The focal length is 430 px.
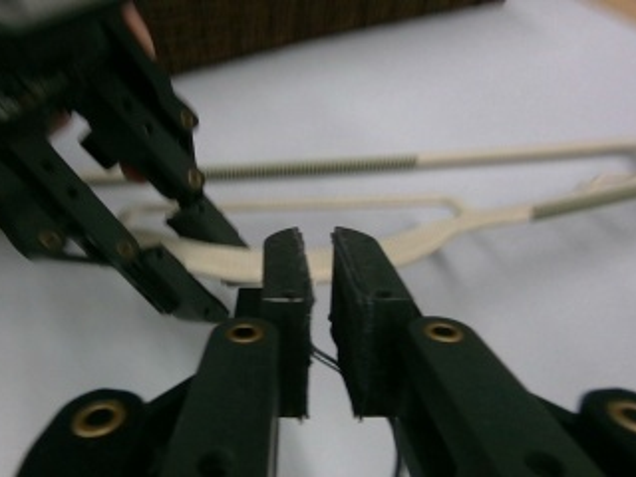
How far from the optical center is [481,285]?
0.675 feet

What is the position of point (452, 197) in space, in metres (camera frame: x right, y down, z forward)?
(0.071, -0.022, 0.238)

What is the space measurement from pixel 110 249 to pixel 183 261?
2.8 centimetres

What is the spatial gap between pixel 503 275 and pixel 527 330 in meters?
0.03

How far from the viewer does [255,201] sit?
0.764 feet

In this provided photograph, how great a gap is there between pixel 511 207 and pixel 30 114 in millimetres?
216

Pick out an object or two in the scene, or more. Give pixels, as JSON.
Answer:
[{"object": "hanger", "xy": [414, 239]}]

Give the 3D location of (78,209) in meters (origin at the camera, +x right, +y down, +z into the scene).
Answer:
(-0.072, -0.009, 0.123)

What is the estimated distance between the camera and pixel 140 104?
148 millimetres

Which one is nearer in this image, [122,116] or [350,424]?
[122,116]

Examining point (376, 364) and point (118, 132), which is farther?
point (118, 132)

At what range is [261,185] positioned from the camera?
24.0 cm

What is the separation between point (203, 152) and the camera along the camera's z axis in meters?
0.26

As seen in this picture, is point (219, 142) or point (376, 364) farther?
point (219, 142)

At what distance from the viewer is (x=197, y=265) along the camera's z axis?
152 millimetres

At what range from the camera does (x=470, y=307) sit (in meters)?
0.20

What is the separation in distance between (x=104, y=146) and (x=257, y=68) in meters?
0.18

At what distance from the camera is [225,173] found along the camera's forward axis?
0.24 m
